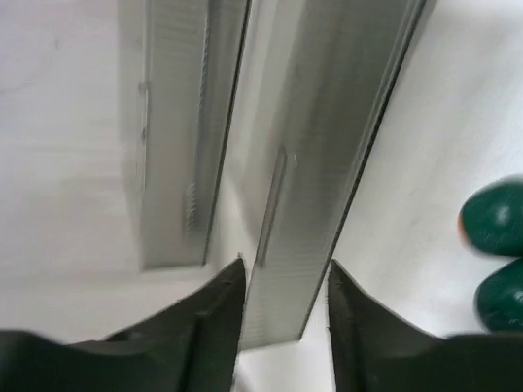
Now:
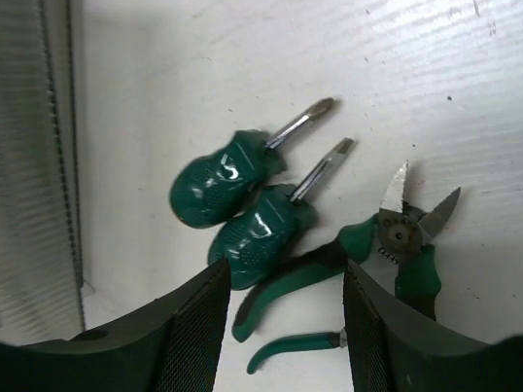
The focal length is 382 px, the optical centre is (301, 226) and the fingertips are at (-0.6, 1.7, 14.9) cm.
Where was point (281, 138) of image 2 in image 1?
out of view
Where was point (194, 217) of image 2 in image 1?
[484, 239]
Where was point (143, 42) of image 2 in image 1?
[488, 44]
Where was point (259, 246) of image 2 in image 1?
out of view
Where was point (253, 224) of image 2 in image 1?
out of view
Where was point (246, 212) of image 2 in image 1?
out of view
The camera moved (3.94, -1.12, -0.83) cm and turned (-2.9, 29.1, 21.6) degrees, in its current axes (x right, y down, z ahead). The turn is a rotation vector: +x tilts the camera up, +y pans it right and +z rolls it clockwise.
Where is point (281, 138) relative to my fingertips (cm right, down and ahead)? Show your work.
In image 1: out of view, so can't triangulate
Depth by eye ≈ 16.9 cm
Right of the camera = (x - centre x) * depth / focal length = (281 - 301) * 16.9 / 382 = -0.9 cm
Down from the camera = (y - centre y) * depth / focal length = (138 - 226) * 16.9 / 382 = -3.9 cm
Offset = (right, down, depth) - fingertips = (-0.9, -3.9, 16.9) - (-0.6, 1.7, 14.9) = (-0.3, -5.6, 2.0) cm
Between the fingers? no
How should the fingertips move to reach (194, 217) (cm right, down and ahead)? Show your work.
In image 1: (484, 239)
Lens distortion: small
Without the rotation = (484, 239) rotated by (2.9, -29.1, -21.6) degrees = (271, 192)
Parallax in x = 271 - 194 = 77 px
Pixels from centre = 271 - 301 = -30 px
Depth = (focal length * move right - pixels from centre * move ahead) / parallax = (382 * 3.94 - (-30) * (-0.83)) / 77 = (1505.08 - 24.9) / 77 = 1480.18 / 77 = 19.2 cm
Right of the camera = (x - centre x) * depth / focal length = (194 - 301) * 19.2 / 382 = -5.4 cm
Down from the camera = (y - centre y) * depth / focal length = (217 - 226) * 19.2 / 382 = -0.5 cm
Offset = (right, down, depth) - fingertips = (-5.4, -0.5, 19.2) - (-0.6, 1.7, 14.9) = (-4.8, -2.2, 4.3) cm
Between the fingers? no
